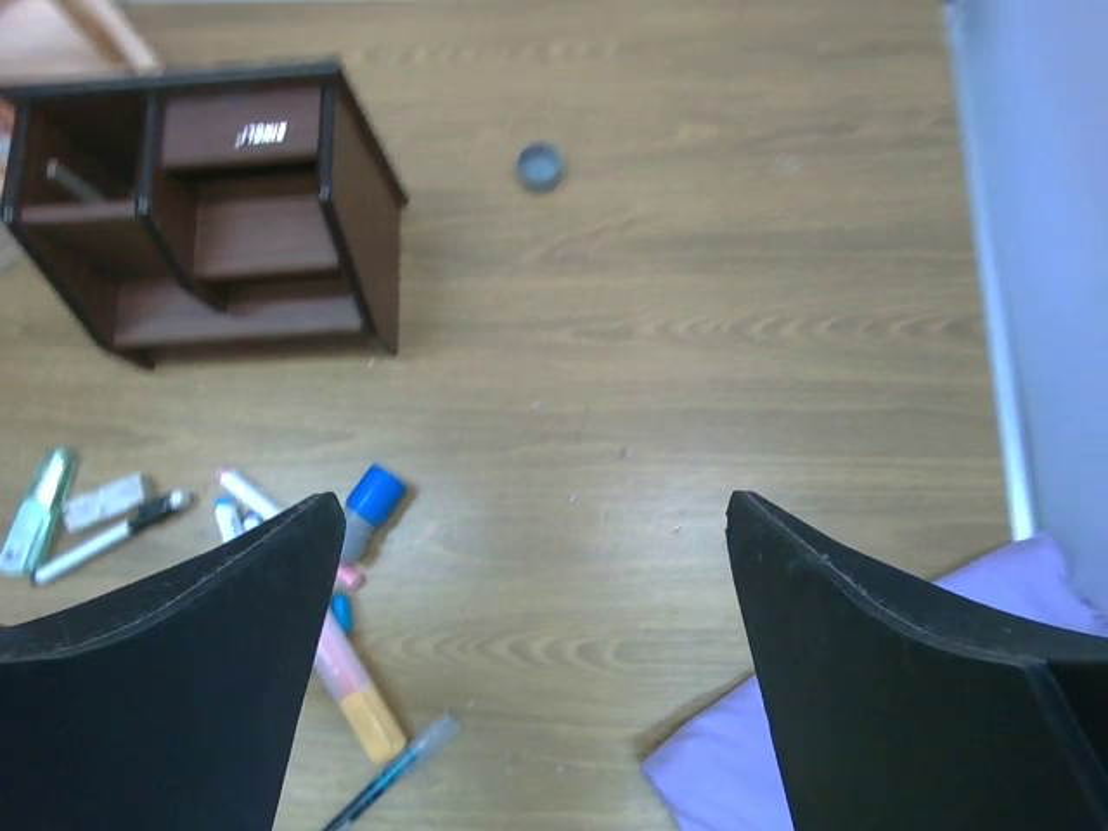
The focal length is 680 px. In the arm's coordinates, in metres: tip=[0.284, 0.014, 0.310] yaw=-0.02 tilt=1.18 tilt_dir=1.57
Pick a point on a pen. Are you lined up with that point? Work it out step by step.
Pen: pixel (433, 740)
Where the gripper would land if lowered vertically: (575, 591)
Error right in the image ≈ -0.086 m
Error up in the image ≈ -0.087 m
Image right, in the arm's axes = (cos(yaw), sin(yaw)) = (cos(-0.02), sin(-0.02)) = (1.000, -0.020)
Image up, in the arm's axes = (-sin(yaw), cos(yaw)) = (0.020, 1.000)
Move = error right × image right + error up × image up = -0.086 × (1.000, -0.020) + (-0.087) × (0.020, 1.000) = (-0.088, -0.085) m
Goal = tip + move = (0.284, 0.014) + (-0.088, -0.085) = (0.196, -0.071) m
Distance to move = √((-0.088)² + (-0.085)²) = 0.122 m
Lined up (within 0.02 m)? 0.122 ≥ 0.02, so no
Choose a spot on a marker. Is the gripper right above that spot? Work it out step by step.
Marker: pixel (156, 509)
Where the gripper would land if lowered vertically: (575, 591)
Error right in the image ≈ -0.275 m
Error up in the image ≈ 0.054 m
Image right, in the arm's axes = (cos(yaw), sin(yaw)) = (cos(-0.02), sin(-0.02)) = (1.000, -0.020)
Image up, in the arm's axes = (-sin(yaw), cos(yaw)) = (0.020, 1.000)
Move = error right × image right + error up × image up = -0.275 × (1.000, -0.020) + 0.054 × (0.020, 1.000) = (-0.274, 0.059) m
Goal = tip + move = (0.284, 0.014) + (-0.274, 0.059) = (0.010, 0.073) m
Distance to move = √((-0.274)² + 0.059²) = 0.280 m
Lined up (within 0.02 m)? 0.280 ≥ 0.02, so no
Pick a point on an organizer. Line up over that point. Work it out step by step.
Organizer: pixel (213, 206)
Where the gripper would land if lowered vertically: (575, 591)
Error right in the image ≈ -0.216 m
Error up in the image ≈ 0.225 m
Image right, in the arm's axes = (cos(yaw), sin(yaw)) = (cos(-0.02), sin(-0.02)) = (1.000, -0.020)
Image up, in the arm's axes = (-sin(yaw), cos(yaw)) = (0.020, 1.000)
Move = error right × image right + error up × image up = -0.216 × (1.000, -0.020) + 0.225 × (0.020, 1.000) = (-0.211, 0.229) m
Goal = tip + move = (0.284, 0.014) + (-0.211, 0.229) = (0.073, 0.243) m
Distance to move = √((-0.211)² + 0.229²) = 0.311 m
Lined up already (within 0.02 m)? 0.311 ≥ 0.02, so no
